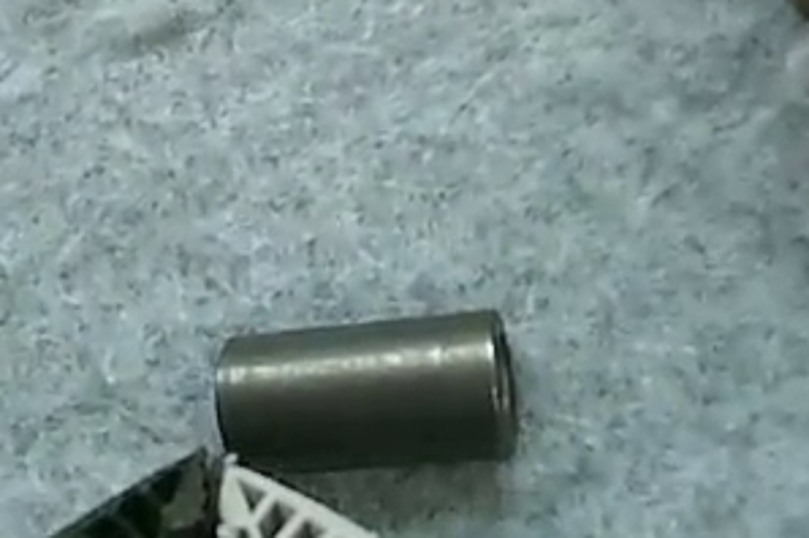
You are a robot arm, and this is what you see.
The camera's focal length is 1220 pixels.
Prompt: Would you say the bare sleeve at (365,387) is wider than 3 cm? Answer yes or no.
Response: No

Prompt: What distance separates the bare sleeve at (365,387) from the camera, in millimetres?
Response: 141 mm

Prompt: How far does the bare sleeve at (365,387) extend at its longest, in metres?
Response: 0.035 m

